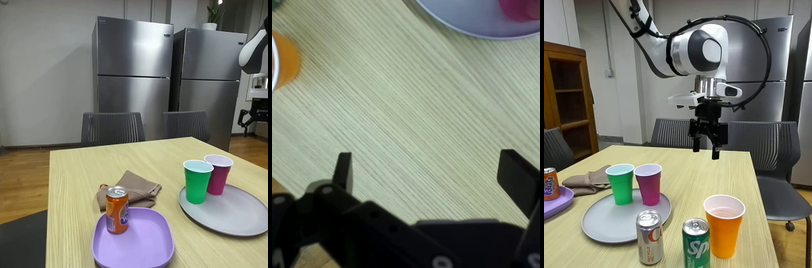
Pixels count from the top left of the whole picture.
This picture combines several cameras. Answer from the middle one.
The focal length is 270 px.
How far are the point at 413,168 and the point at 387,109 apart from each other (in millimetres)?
85

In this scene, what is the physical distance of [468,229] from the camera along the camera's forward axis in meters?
0.098

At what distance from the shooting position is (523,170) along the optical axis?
142 mm

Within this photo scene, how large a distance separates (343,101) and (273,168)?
0.433ft

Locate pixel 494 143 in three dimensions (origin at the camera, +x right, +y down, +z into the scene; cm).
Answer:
(10.9, 1.2, 35.8)

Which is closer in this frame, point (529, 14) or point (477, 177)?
point (529, 14)

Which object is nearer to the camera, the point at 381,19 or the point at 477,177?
the point at 381,19

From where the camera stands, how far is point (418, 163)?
0.357 metres

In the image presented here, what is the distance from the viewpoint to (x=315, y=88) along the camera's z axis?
1.059 feet

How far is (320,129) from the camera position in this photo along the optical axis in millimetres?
336

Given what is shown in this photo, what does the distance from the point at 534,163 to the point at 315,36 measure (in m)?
0.312

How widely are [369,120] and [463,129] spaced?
0.118 metres

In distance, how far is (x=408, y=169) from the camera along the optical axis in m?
0.358

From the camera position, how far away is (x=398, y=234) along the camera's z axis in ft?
0.276

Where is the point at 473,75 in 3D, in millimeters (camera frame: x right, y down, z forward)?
(79, -69, 335)

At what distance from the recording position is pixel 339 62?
318mm

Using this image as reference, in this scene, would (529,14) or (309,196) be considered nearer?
(309,196)
